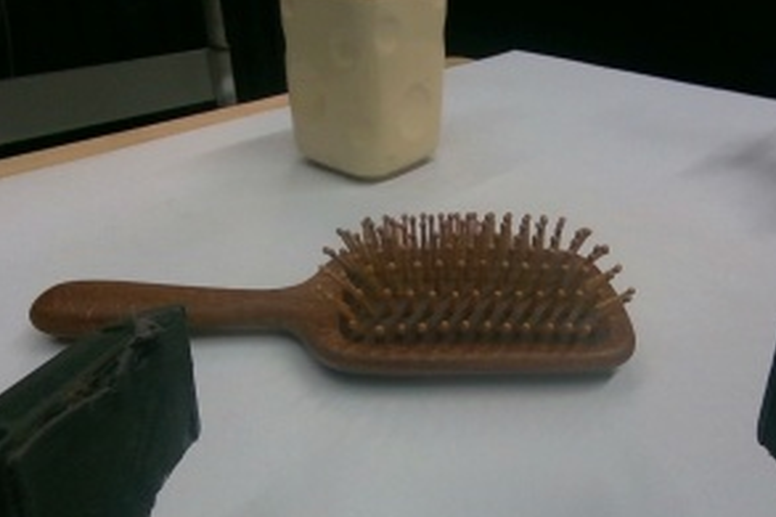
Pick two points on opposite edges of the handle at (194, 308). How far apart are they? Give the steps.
Physical span ≈ 10.7 cm
Edges: (33, 308), (303, 308)
Span in the image = 303 - 33 = 270 px
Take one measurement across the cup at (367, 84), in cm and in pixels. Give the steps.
Physical span ≈ 9.7 cm
Edges: (290, 84), (440, 84)
Span in the image = 440 - 290 = 150 px
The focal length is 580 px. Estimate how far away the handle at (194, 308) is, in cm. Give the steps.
Distance from the camera = focal length * physical span / span in the image = 580 * 10.7 / 270 = 23.0 cm
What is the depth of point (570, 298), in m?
0.23
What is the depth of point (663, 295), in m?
0.28
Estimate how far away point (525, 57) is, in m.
0.70
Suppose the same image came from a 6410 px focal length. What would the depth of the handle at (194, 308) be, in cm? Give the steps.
Distance from the camera = focal length * physical span / span in the image = 6410 * 10.7 / 270 = 254.0 cm
